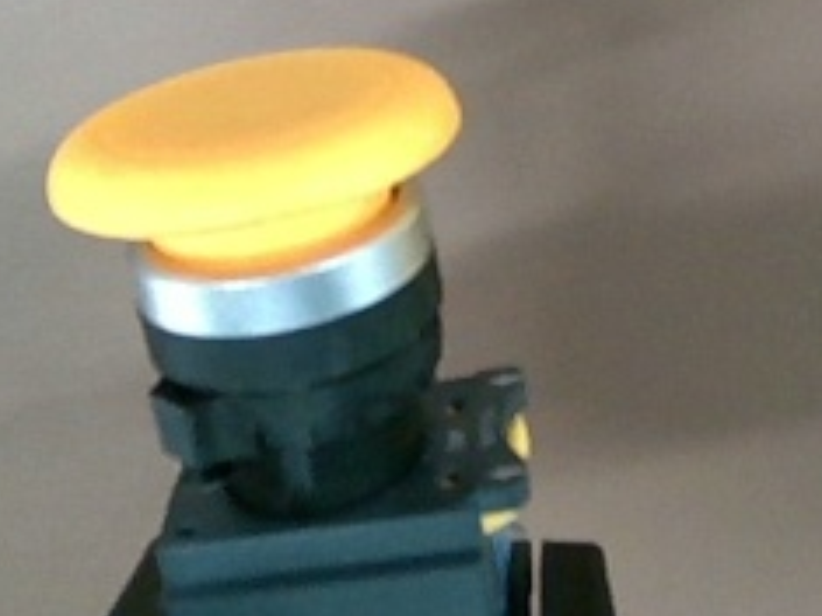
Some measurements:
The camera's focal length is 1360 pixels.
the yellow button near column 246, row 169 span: 3.8 centimetres.
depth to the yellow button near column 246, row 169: 11.8 centimetres.
